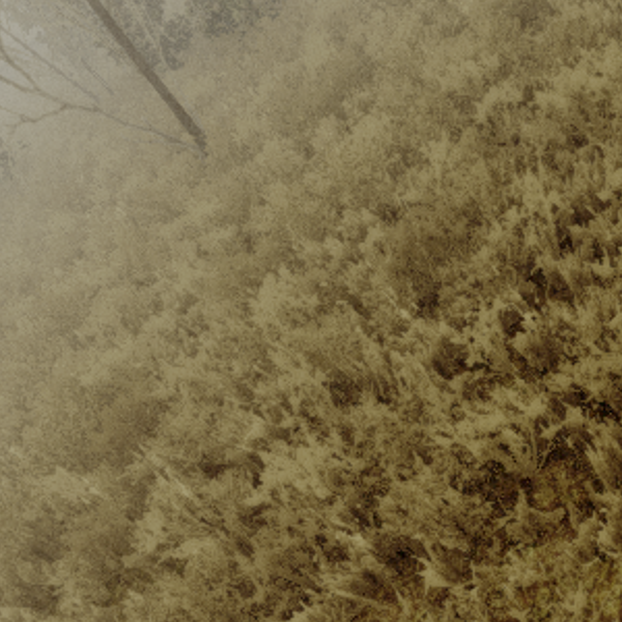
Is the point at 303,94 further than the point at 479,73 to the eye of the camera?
Yes

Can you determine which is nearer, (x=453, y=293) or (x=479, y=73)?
(x=453, y=293)

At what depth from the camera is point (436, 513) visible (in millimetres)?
3281

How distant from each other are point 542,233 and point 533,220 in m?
0.14

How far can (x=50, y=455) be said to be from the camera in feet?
21.1

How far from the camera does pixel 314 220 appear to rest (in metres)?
6.40

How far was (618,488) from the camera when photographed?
302 cm

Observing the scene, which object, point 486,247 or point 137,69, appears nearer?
point 486,247

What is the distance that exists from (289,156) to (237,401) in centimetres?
387

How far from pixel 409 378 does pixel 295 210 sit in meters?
2.67

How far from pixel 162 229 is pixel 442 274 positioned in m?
4.85

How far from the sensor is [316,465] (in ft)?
13.2

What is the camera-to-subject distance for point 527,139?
17.9 ft

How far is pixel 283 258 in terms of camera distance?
685 centimetres

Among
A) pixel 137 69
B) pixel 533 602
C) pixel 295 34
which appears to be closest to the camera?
pixel 533 602

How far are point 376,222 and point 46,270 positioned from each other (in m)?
5.93

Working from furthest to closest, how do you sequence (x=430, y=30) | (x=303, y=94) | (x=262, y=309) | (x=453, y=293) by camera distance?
(x=303, y=94) → (x=430, y=30) → (x=262, y=309) → (x=453, y=293)

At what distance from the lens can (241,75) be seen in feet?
38.9

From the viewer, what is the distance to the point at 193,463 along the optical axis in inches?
216

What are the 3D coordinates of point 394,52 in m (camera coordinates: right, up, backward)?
(1.04, 2.92, -8.18)

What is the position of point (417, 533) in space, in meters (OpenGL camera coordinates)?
(0.53, -1.12, -3.17)

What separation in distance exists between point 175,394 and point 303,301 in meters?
1.29

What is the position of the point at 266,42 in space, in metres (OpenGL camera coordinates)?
(-0.53, 3.95, -11.13)
